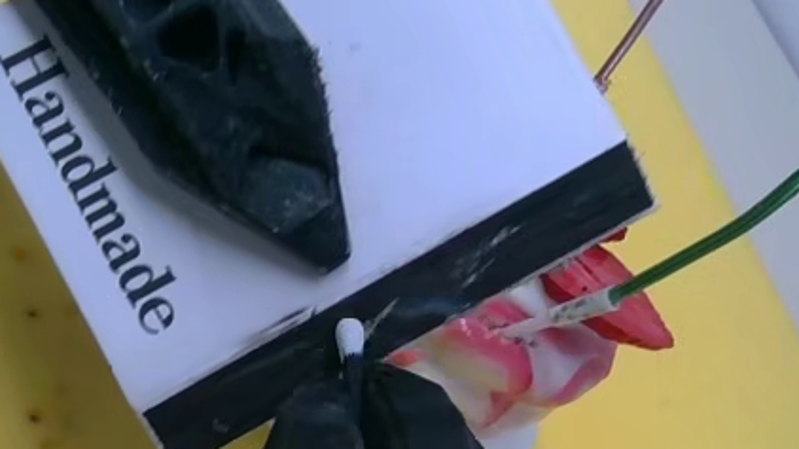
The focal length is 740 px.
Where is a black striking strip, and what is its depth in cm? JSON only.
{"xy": [603, 194], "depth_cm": 11.2}
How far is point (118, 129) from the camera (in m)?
0.11
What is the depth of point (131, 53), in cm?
9.9
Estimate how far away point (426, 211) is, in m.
0.11
